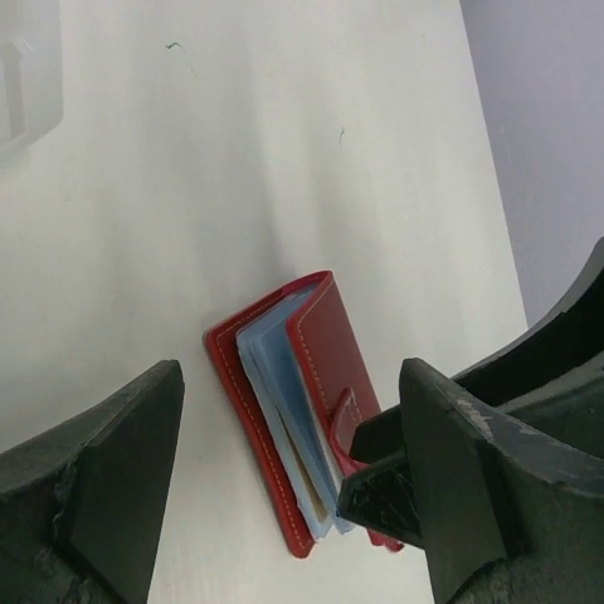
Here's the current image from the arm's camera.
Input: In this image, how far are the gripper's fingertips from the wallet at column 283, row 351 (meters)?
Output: approx. 0.063 m
